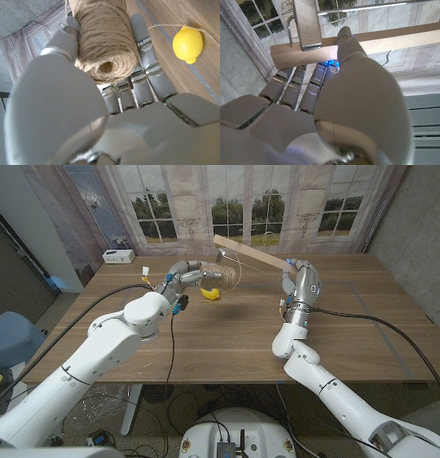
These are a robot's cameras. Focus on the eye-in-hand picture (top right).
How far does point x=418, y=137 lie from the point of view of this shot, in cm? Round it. About 123 centimeters
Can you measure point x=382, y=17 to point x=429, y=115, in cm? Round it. About 131 centimeters
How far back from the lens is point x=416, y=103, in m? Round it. About 1.44 meters
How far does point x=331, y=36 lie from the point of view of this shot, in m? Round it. About 0.55 meters
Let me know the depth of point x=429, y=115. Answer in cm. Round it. About 135 centimeters
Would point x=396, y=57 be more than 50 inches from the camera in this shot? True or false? False
